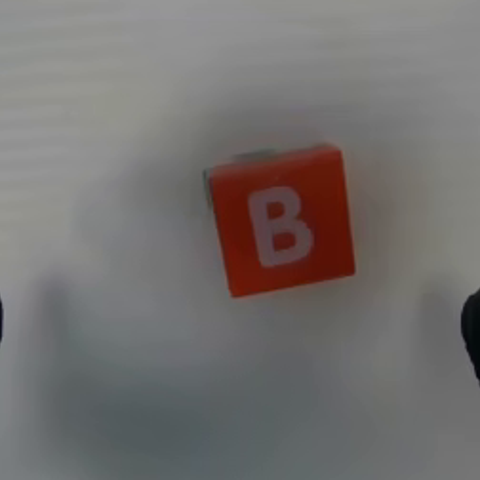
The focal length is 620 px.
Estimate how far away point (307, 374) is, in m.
0.171
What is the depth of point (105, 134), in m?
0.149
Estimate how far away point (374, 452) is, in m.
0.180
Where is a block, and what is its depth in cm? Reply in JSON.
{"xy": [277, 193], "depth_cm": 13.7}
